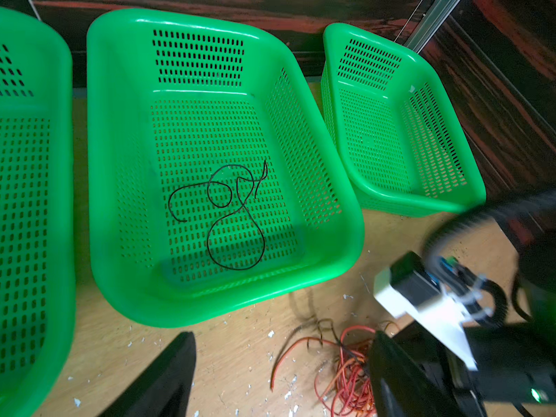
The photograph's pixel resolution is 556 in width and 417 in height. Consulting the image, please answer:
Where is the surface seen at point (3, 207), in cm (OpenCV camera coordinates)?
(-29.6, -0.1, 25.6)

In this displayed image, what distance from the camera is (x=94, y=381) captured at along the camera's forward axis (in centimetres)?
22.3

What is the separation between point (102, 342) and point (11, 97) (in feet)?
0.995

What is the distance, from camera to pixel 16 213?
25.6cm

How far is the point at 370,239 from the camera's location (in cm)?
39.0

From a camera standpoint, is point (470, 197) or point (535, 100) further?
point (535, 100)

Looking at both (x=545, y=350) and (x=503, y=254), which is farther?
(x=503, y=254)

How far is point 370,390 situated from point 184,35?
1.674 ft

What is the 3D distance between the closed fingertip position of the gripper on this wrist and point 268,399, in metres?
0.220

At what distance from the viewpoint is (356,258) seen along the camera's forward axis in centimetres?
25.2

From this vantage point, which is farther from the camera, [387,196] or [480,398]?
[387,196]

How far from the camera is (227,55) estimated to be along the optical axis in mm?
377

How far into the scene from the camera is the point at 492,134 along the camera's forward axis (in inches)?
20.54

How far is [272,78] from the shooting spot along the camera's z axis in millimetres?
391

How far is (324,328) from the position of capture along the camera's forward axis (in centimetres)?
30.7

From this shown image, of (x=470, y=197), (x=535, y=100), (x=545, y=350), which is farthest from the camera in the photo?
(x=535, y=100)

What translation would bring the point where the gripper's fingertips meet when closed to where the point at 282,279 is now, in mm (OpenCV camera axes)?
(4, 10, 126)

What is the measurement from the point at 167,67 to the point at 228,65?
0.093 m

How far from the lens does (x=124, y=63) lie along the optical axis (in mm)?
312

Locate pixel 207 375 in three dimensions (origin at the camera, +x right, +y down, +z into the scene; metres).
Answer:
(-0.076, 0.168, 0.250)

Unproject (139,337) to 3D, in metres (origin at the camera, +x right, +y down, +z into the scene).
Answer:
(-0.146, 0.128, 0.247)

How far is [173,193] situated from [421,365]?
33.3 cm

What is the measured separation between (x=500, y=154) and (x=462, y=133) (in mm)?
188

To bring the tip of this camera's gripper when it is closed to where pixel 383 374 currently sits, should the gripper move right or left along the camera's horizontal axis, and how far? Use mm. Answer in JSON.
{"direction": "right", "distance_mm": 36}

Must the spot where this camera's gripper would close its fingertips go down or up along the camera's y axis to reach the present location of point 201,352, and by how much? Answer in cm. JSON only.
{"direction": "down", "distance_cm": 9.7}

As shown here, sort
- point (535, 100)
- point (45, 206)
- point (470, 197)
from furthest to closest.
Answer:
point (535, 100) → point (470, 197) → point (45, 206)

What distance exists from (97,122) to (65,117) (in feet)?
0.082
